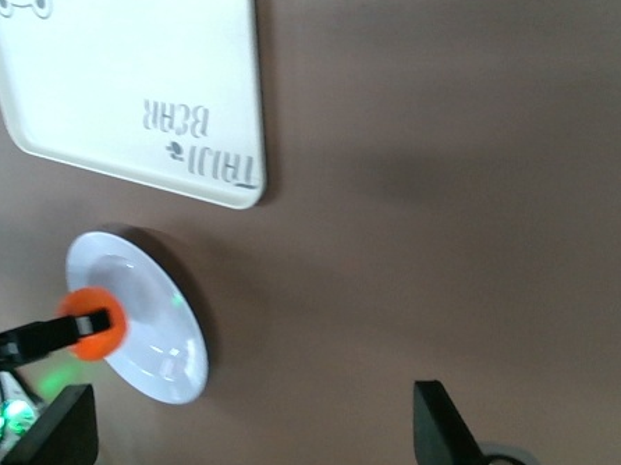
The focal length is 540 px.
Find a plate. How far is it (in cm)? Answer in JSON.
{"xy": [159, 358], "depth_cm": 63.2}
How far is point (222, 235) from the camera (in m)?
0.52
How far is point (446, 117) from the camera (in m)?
0.35
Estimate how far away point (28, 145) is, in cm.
63.5
